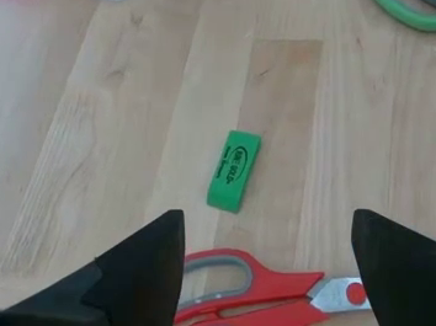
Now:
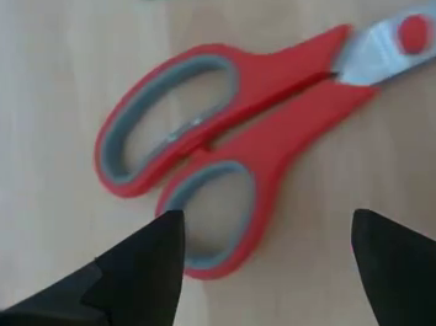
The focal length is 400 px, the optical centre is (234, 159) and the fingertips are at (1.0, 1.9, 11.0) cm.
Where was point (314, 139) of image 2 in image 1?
out of view
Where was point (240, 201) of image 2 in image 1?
out of view
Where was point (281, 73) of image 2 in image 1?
[278, 285]
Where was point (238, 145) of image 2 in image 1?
[239, 320]
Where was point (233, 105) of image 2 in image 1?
[243, 294]
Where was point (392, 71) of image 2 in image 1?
[340, 308]
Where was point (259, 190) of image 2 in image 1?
out of view
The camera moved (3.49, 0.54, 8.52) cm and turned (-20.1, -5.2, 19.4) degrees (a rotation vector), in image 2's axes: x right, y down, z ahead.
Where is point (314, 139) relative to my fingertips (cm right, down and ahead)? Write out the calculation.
In image 1: out of view, so can't triangulate
Depth by eye: about 12.3 cm
Right of the camera = (x - centre x) * depth / focal length = (314 - 234) * 12.3 / 400 = 2.5 cm
Down from the camera = (y - centre y) * depth / focal length = (139 - 159) * 12.3 / 400 = -0.6 cm
Offset = (right, down, depth) - fingertips = (2.5, -0.6, 12.3) - (1.0, 1.9, 11.0) = (1.5, -2.5, 1.3) cm
Is that point where the fingertips would close? no
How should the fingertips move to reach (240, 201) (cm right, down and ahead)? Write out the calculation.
In image 1: out of view, so can't triangulate
Depth by eye: about 14.0 cm
Right of the camera = (x - centre x) * depth / focal length = (240 - 234) * 14.0 / 400 = 0.2 cm
Down from the camera = (y - centre y) * depth / focal length = (201 - 159) * 14.0 / 400 = 1.5 cm
Offset = (right, down, depth) - fingertips = (0.2, 1.5, 14.0) - (1.0, 1.9, 11.0) = (-0.8, -0.4, 3.0) cm
Is that point where the fingertips would close? no
